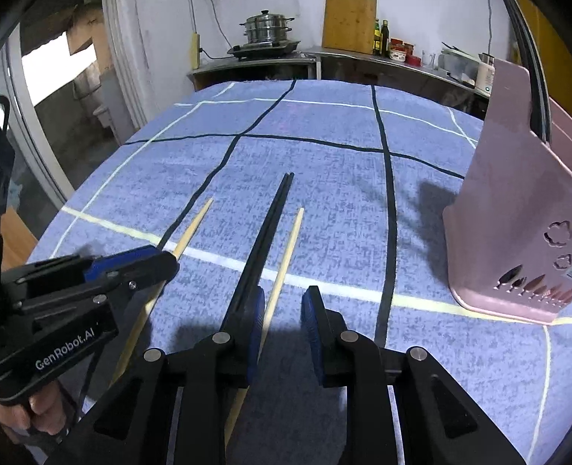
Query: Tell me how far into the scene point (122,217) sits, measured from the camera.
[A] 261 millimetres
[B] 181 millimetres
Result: B
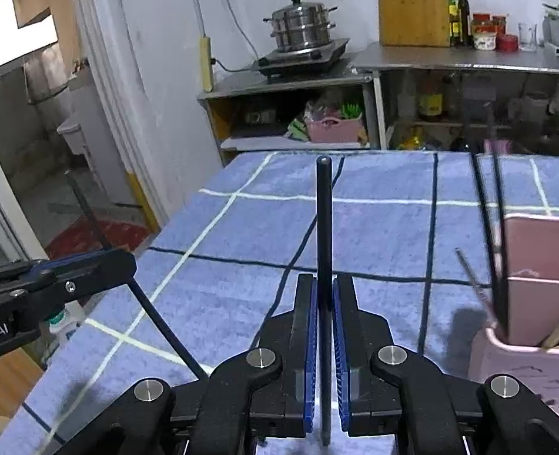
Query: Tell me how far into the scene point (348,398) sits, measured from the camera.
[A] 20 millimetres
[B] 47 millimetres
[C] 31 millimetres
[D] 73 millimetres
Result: D
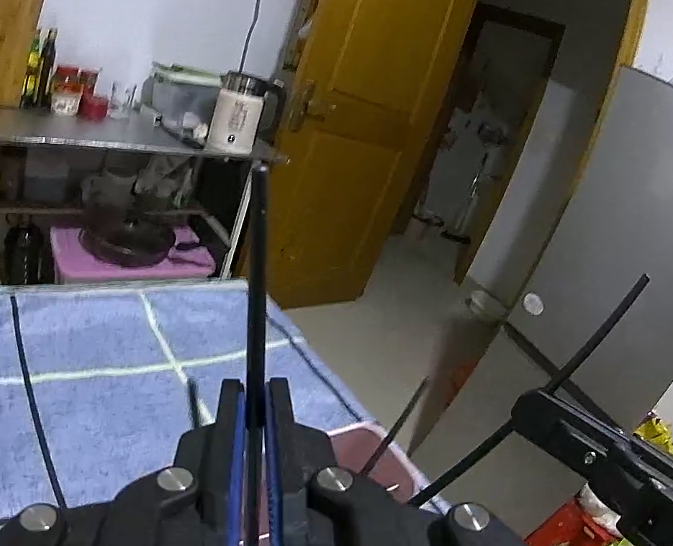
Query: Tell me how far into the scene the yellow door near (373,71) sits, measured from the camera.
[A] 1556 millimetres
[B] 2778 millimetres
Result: A
